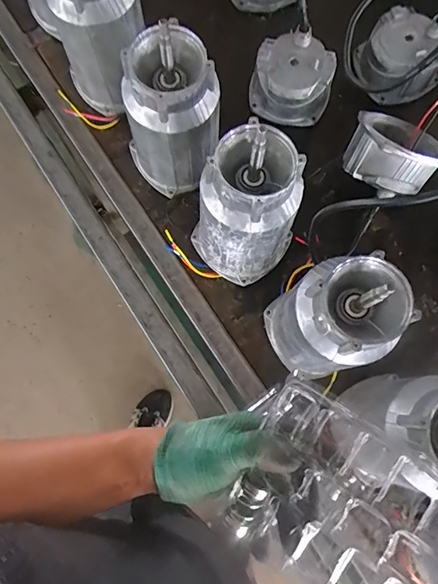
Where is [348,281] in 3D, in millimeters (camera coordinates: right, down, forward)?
(135, -11, 437)

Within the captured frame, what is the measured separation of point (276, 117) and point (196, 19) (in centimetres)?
22.0

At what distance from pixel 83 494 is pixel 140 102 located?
1.372 feet

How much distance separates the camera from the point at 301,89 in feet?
2.083

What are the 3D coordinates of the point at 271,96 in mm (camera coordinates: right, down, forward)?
(84, -313, 667)

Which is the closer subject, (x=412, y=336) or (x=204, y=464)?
(x=204, y=464)

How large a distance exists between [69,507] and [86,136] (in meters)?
0.595

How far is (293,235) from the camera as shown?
2.113 ft

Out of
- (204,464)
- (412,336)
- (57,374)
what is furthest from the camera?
(57,374)

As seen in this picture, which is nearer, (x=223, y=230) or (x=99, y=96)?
(x=223, y=230)

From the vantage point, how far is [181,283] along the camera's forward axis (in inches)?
25.13

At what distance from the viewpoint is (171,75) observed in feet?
1.637

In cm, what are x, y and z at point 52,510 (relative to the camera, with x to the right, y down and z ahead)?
(-13.6, 17.9, 34.1)

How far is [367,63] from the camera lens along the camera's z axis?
68.9 cm

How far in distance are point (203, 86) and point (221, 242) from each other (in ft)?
0.598

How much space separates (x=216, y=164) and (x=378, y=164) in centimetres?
26.8

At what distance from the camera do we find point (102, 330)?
1.564 metres

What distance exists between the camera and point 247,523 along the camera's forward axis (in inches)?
13.03

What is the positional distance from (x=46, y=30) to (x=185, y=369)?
639 millimetres

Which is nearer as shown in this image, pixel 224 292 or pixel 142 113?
pixel 142 113

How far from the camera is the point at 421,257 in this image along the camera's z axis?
64.8cm

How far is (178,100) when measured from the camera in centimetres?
47.2

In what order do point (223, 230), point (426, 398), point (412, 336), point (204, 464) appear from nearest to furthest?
point (204, 464)
point (426, 398)
point (223, 230)
point (412, 336)
